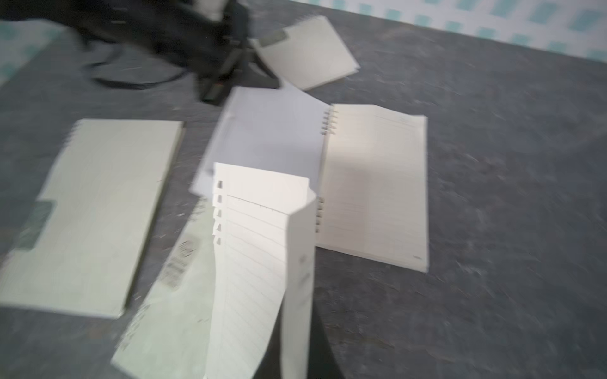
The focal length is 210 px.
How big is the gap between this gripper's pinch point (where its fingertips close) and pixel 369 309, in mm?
193

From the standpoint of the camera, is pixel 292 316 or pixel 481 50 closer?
pixel 292 316

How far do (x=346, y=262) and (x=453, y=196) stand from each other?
0.572ft

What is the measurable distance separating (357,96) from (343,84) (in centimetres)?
3.6

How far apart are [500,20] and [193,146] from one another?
60.1 cm

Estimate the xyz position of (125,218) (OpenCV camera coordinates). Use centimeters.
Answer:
(-24.6, 4.5, 30.2)

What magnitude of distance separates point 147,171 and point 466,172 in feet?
1.567

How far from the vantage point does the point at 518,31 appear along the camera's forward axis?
0.402 m

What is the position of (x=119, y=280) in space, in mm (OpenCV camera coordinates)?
(-228, 115, 271)

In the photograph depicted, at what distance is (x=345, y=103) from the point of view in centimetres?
36.8

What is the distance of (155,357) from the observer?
0.238 metres

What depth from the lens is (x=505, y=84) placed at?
366mm

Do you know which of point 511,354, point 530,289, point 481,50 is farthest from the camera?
point 481,50

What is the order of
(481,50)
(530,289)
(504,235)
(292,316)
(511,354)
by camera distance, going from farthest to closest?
(481,50), (504,235), (530,289), (511,354), (292,316)

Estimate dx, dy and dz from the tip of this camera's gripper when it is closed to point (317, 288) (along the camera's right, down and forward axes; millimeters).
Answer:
(23, 68, 163)

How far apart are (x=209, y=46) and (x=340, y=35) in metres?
0.318

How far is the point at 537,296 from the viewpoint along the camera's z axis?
9.65 inches

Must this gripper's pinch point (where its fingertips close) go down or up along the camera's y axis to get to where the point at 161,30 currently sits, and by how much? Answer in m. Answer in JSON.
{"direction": "up", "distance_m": 0.186}

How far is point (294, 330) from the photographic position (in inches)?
2.74

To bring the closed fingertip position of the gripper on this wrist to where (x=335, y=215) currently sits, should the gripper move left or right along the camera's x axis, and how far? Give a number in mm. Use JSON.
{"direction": "right", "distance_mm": 50}

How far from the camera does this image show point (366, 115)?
1.167ft

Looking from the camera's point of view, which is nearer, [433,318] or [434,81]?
[433,318]

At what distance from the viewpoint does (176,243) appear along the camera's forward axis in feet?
0.939

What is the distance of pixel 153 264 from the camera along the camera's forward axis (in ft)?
0.911

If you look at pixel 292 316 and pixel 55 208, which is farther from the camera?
pixel 55 208

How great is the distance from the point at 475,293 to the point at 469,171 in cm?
15.5

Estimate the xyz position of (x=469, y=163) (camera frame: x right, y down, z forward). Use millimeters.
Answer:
(252, -28, 313)
